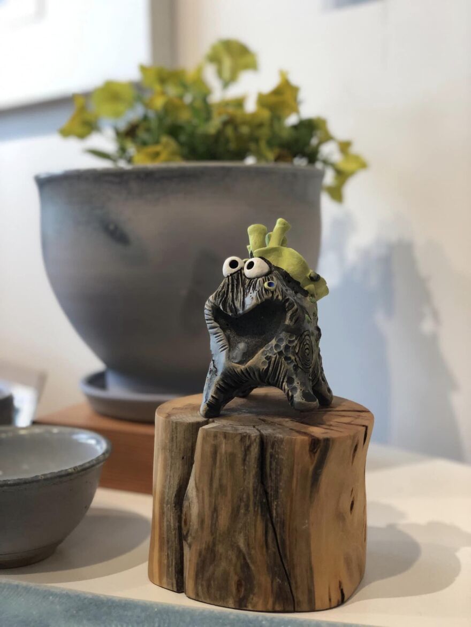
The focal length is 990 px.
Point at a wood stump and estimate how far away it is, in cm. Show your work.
Position in the image: (260, 503)
Edge pixels: (154, 508), (365, 499)
Size in pixels = √((365 - 154)² + (508 - 499)²) = 211 px
True size ≈ 13.2 cm
Distance = focal length · true size / size in pixels = 990 · 13.2 / 211 = 61.9 cm
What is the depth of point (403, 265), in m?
0.99
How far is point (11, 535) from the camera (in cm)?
65.6
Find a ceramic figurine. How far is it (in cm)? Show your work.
Position in the image: (265, 325)
Edge pixels: (261, 385), (281, 218)
Size in pixels = √((281 - 261)² + (385 - 218)²) = 168 px
True size ≈ 11.0 cm
Distance = focal length · true size / size in pixels = 990 · 11.0 / 168 = 64.8 cm
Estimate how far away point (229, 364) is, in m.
0.65
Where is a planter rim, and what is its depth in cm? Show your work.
Position in the image: (185, 166)
Edge pixels: (35, 176), (321, 169)
Size in pixels = √((321 - 35)² + (176 - 169)²) = 286 px
True size ≈ 22.9 cm
Distance = focal length · true size / size in pixels = 990 · 22.9 / 286 = 79.3 cm
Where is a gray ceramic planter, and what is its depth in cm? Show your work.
Position in the image: (162, 256)
Edge pixels: (69, 316), (315, 168)
Size in pixels = √((315 - 69)² + (316 - 168)²) = 287 px
True size ≈ 23.5 cm
Distance = focal length · true size / size in pixels = 990 · 23.5 / 287 = 81.1 cm
